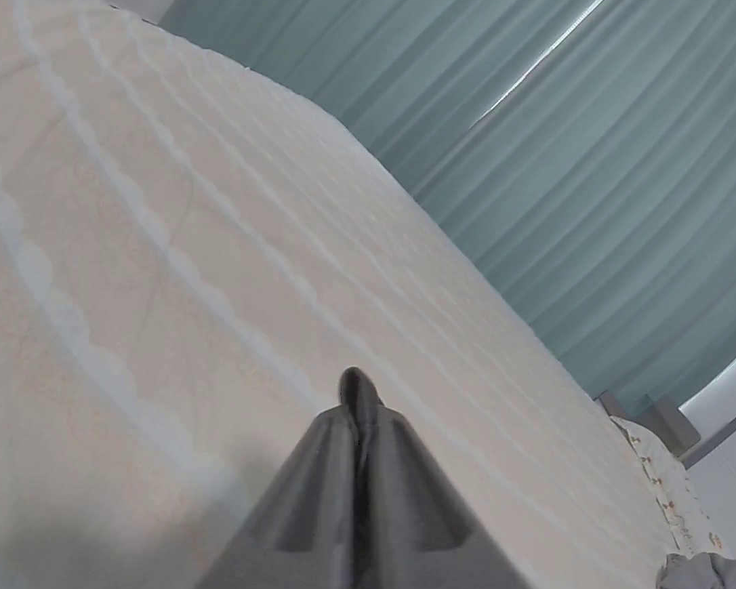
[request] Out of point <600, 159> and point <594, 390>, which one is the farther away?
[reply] Point <594, 390>.
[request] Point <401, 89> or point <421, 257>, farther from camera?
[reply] Point <401, 89>.
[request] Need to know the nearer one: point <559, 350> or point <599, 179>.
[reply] Point <599, 179>.
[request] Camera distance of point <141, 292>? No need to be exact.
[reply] Around 15 centimeters.
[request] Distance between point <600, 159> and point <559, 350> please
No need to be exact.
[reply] Around 82 centimeters.
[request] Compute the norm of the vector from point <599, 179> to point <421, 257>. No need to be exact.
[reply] Around 108 centimeters.
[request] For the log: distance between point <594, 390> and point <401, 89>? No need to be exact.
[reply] Around 161 centimeters.
